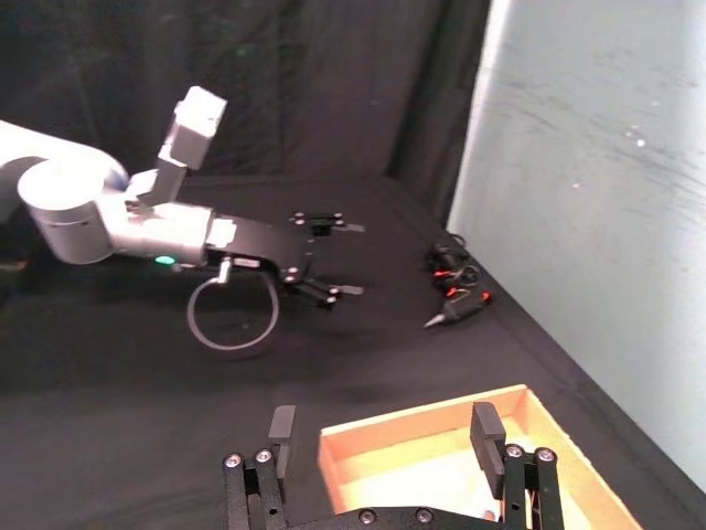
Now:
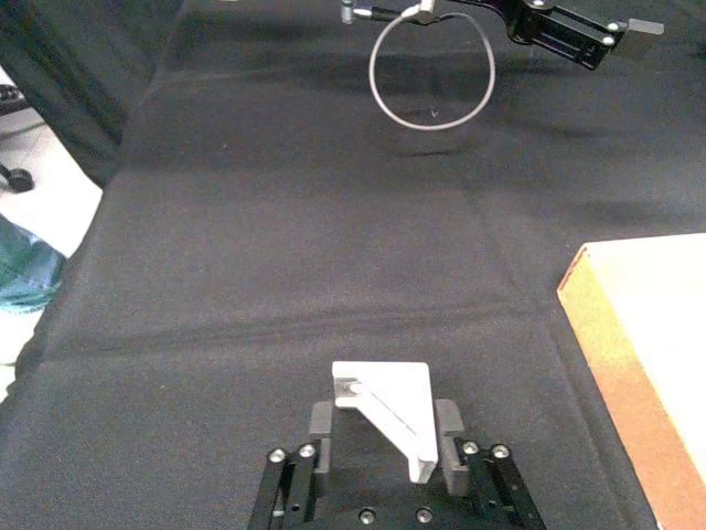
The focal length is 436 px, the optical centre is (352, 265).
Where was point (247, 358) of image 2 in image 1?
out of view
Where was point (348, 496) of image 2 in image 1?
out of view
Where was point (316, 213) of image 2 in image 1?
[147, 419]
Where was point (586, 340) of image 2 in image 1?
[330, 495]
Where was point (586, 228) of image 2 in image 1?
[342, 408]
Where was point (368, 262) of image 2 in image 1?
[186, 455]
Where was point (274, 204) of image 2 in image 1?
[112, 415]
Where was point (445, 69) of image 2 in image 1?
[256, 287]
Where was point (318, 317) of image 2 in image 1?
[142, 508]
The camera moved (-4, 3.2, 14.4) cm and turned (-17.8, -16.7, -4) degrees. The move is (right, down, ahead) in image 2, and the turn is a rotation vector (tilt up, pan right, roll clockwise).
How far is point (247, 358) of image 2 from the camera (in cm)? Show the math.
Match in image 1: out of view, so can't triangulate
Depth by eye ≈ 22.2 cm
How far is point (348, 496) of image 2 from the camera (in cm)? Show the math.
Match in image 1: out of view, so can't triangulate
Depth by eye ≈ 18.3 cm
